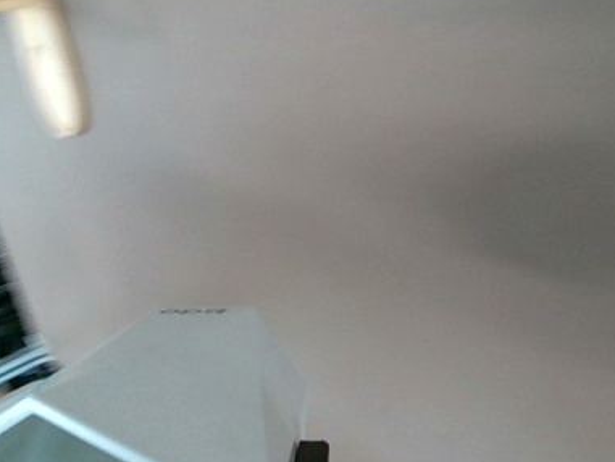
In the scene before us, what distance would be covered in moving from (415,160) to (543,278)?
112mm

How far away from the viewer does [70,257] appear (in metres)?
1.097

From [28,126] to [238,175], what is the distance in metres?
0.580

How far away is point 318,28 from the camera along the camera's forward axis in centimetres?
43.8

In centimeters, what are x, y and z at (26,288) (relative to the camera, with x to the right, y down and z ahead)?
(-65.3, 13.4, 147.5)

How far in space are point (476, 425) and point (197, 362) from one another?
13.12 inches

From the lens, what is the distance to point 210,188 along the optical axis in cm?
63.8

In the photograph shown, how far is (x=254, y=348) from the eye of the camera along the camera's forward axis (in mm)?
195

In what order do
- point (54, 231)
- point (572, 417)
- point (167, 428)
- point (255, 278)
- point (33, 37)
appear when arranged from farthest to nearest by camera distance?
point (54, 231)
point (33, 37)
point (255, 278)
point (572, 417)
point (167, 428)

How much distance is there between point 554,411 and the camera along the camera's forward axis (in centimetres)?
39.9

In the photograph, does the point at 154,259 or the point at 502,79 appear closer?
the point at 502,79

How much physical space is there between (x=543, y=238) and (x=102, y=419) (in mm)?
286

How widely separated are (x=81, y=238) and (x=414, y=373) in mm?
689

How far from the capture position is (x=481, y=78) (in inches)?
13.97

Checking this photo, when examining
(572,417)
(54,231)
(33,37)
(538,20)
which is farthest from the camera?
(54,231)

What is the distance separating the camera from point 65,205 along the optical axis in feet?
3.329

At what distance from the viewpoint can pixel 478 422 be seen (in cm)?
45.5

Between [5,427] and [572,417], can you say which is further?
[572,417]

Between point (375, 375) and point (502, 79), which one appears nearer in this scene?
point (502, 79)

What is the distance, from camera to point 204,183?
2.118 ft

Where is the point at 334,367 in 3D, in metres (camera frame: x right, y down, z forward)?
(0.026, 0.127, 0.579)

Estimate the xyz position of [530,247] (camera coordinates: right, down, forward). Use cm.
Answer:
(13.5, 1.0, 37.1)

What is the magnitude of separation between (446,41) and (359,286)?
217 mm
